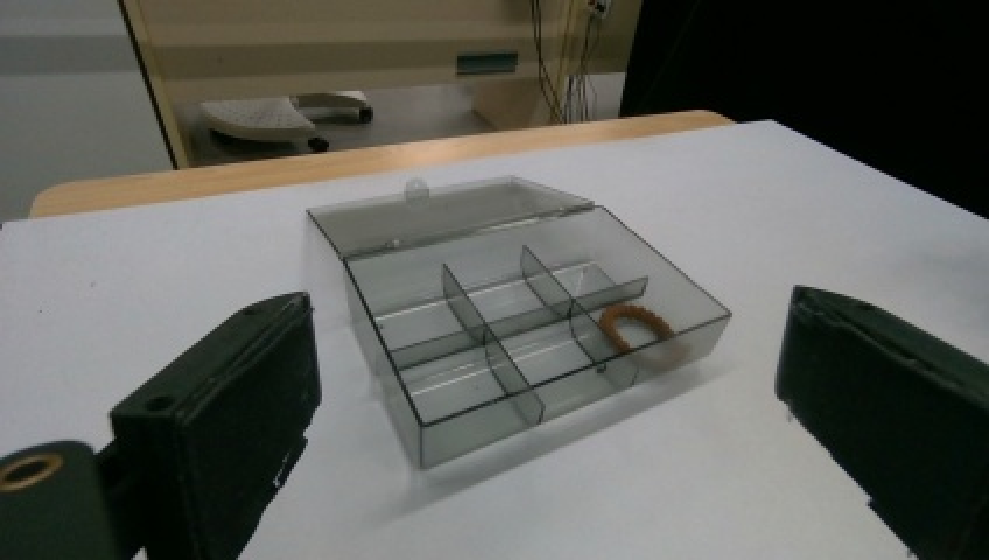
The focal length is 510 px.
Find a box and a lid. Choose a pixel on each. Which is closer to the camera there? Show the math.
Box: pixel (481, 332), depth ≈ 28.2 cm
Lid: pixel (423, 215), depth ≈ 39.6 cm
Compare the depths: 28.2 < 39.6
Closer to the camera: box
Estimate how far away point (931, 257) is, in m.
0.433
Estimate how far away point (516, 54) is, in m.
1.559
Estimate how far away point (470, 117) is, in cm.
211.8
